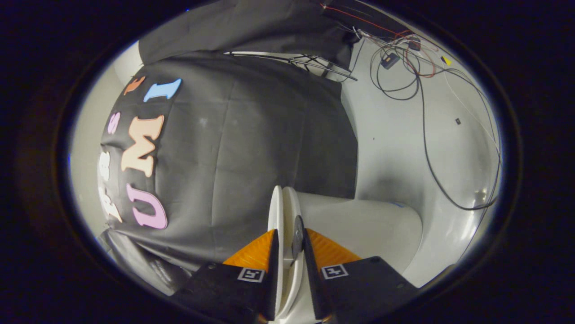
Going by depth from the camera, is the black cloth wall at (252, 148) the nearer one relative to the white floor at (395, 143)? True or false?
False.
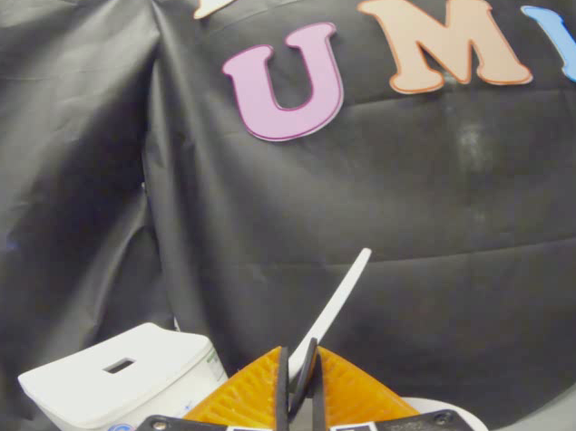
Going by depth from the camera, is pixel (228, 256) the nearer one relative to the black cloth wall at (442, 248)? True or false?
False.
